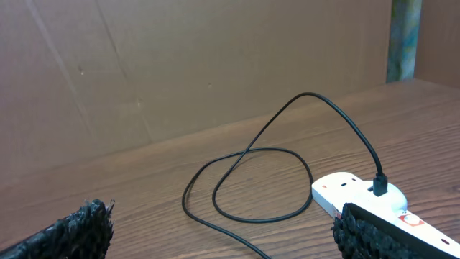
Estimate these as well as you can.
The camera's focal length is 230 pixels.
need to line the fingers up with the black plug, which way, left or right? right
